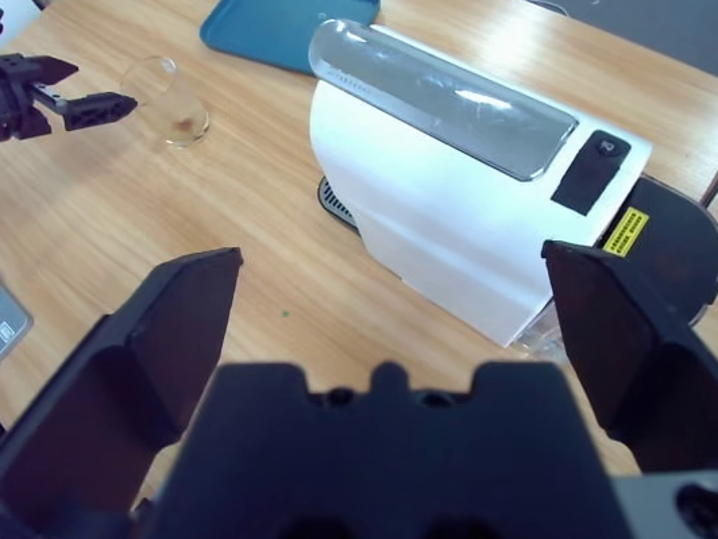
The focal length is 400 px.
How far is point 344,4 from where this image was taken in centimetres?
57.9

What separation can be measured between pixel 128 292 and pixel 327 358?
0.813 feet

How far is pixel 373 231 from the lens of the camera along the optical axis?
1.160 feet

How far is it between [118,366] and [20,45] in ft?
2.893

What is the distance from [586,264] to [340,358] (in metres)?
0.336

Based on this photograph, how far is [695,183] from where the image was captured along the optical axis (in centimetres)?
39.7

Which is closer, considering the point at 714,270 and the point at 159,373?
the point at 159,373

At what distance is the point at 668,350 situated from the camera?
6.6 cm

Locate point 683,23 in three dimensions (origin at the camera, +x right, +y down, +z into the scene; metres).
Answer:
(1.184, -0.901, 1.347)

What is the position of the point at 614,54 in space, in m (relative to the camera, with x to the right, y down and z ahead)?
(0.317, -0.267, 0.470)

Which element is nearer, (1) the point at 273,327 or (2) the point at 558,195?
(2) the point at 558,195

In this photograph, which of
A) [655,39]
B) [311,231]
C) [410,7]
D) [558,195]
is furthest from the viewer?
[655,39]

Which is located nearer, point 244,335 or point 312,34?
point 244,335

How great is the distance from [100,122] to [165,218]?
0.412 feet

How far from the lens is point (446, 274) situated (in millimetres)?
310

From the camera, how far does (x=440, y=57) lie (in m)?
0.240

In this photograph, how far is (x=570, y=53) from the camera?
1.584 ft

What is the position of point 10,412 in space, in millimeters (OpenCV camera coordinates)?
(-378, 155, 456)

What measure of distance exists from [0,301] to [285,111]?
41.1 centimetres

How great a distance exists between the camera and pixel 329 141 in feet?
0.874

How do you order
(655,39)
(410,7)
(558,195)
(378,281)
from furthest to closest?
(655,39)
(410,7)
(378,281)
(558,195)

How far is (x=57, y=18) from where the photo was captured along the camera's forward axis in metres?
0.689

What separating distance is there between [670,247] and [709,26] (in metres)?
1.776
